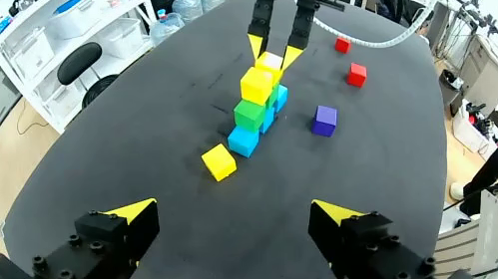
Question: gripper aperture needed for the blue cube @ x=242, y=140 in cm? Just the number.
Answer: 3.6

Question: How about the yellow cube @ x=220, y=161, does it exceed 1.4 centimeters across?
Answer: yes

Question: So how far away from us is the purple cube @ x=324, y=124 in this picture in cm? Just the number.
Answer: 27.2

